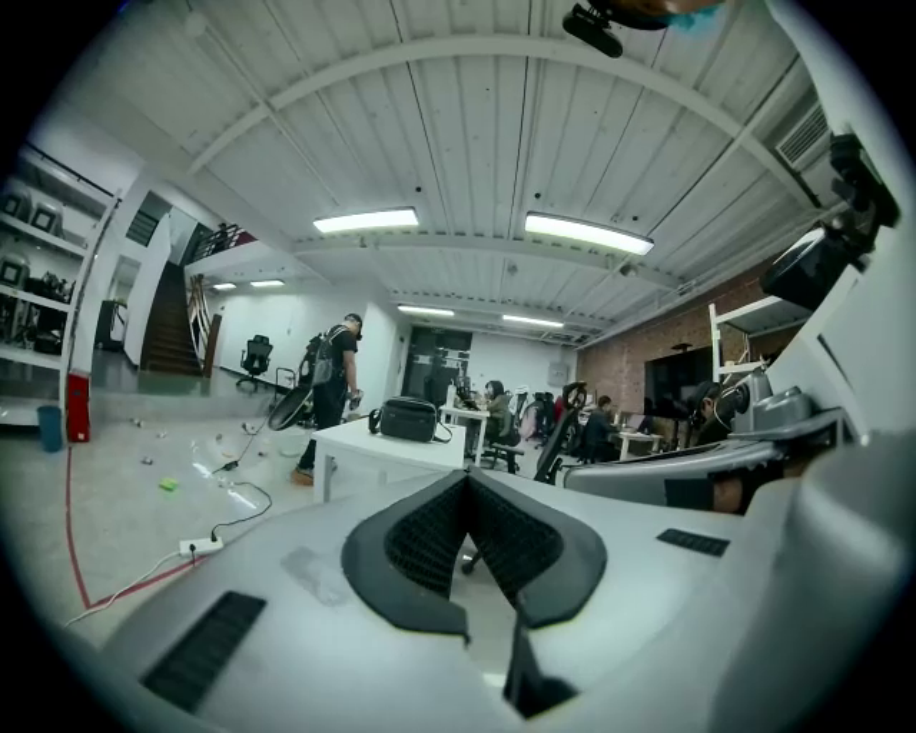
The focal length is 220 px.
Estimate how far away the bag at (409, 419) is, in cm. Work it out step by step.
Real size ≈ 30.8 cm
Opposite edges: (369, 419), (437, 419)
Size in pixels = 437 - 369 = 68 px
Distance = focal length · real size / size in pixels = 220 · 30.8 / 68 = 99.6 cm
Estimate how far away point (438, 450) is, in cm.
86.4
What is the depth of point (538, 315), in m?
4.24
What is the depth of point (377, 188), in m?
1.76
